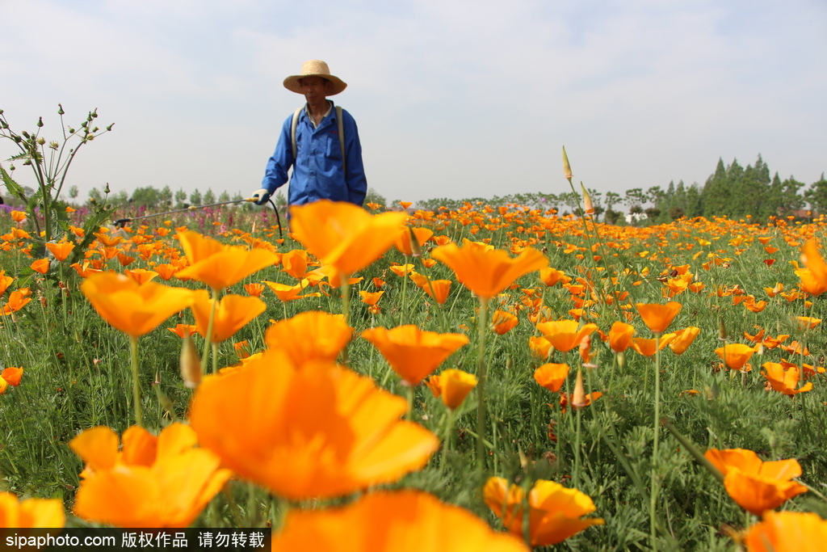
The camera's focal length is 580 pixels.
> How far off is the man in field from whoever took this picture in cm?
337.9
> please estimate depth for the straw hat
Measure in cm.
332.8
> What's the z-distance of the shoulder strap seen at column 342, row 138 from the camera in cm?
337.2
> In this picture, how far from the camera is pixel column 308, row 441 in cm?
65.6
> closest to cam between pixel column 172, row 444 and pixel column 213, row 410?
pixel column 213, row 410
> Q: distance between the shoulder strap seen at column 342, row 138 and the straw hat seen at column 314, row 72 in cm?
40.2
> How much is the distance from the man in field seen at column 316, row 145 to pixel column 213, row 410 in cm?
291.7
